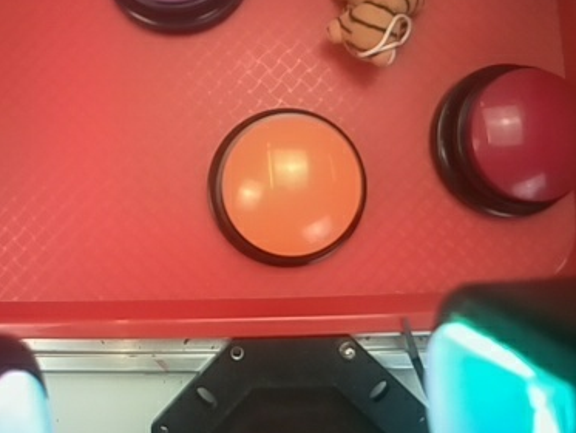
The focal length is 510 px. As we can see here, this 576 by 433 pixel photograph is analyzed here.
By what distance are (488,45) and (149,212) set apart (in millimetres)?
225

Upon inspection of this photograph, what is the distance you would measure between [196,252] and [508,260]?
7.14 inches

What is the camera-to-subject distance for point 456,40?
0.305 meters

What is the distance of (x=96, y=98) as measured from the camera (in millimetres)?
285

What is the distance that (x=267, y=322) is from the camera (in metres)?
0.282

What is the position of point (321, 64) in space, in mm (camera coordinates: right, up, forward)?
(20, 89, 297)

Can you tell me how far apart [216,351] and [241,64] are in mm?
166

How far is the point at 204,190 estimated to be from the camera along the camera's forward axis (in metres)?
0.290

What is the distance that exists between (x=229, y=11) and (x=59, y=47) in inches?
4.05

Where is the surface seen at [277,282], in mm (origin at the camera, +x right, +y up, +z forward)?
(-6, -37, 293)

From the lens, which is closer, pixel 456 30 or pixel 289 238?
pixel 289 238

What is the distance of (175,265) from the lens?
288mm

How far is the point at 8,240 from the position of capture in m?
0.279

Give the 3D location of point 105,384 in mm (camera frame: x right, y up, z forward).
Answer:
(-102, -95, 284)

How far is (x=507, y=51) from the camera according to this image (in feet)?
1.012

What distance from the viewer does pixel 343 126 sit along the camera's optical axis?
0.298 metres

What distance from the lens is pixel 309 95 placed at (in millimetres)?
297

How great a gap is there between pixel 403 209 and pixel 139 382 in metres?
0.180

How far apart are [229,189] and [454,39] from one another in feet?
0.545
